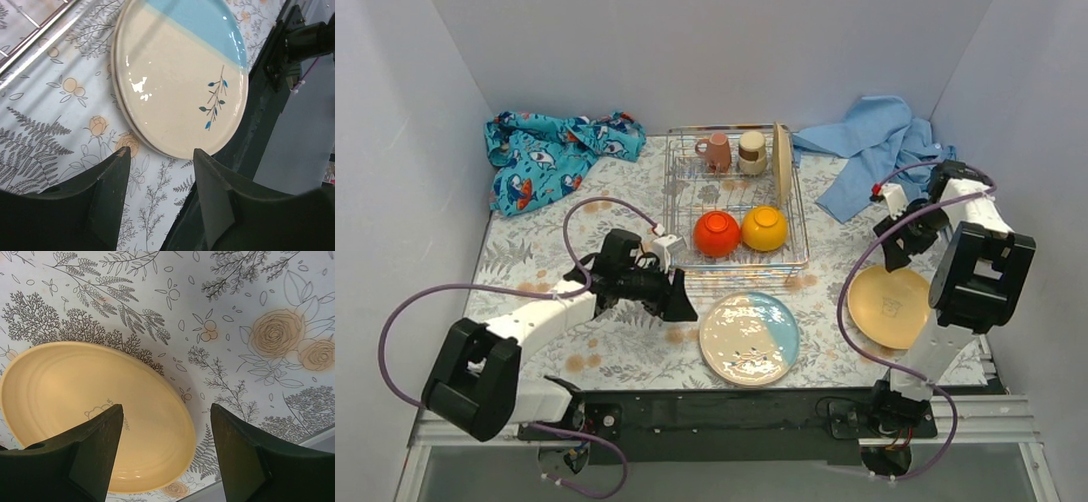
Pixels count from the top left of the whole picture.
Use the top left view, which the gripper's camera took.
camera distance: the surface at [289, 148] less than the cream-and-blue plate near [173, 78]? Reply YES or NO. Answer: NO
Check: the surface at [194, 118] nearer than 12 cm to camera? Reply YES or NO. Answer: NO
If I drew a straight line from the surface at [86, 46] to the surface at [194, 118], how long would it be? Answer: 14.0 cm
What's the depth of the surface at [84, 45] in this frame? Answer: 18.6 cm
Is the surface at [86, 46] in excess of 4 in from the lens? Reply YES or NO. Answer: YES
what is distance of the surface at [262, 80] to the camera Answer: 37.7 cm
